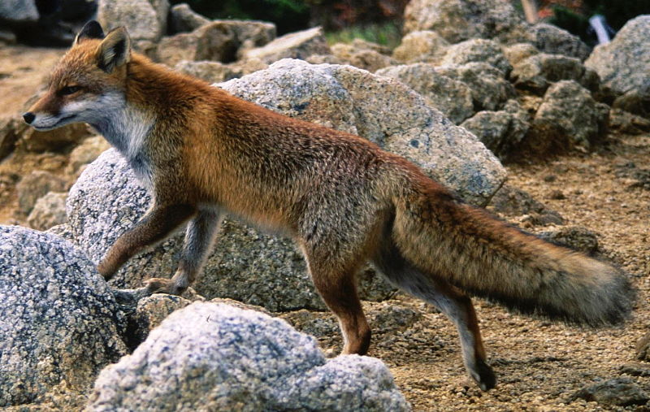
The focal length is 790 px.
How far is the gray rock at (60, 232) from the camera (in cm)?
718.0
